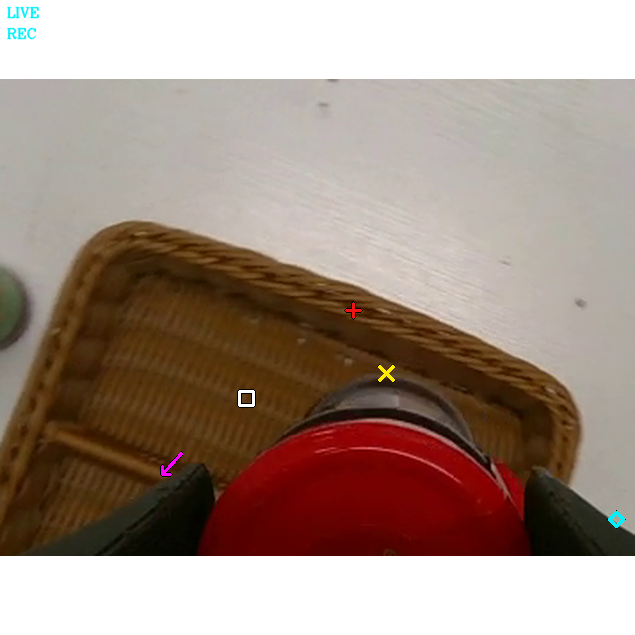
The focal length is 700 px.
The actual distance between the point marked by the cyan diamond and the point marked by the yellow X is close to 178mm.
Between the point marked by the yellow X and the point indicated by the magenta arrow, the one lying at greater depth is the point marked by the yellow X.
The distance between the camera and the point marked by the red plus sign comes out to 386mm.
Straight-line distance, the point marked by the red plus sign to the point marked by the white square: 94mm.
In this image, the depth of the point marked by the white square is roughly 431mm.
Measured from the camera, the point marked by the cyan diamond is 423mm away.
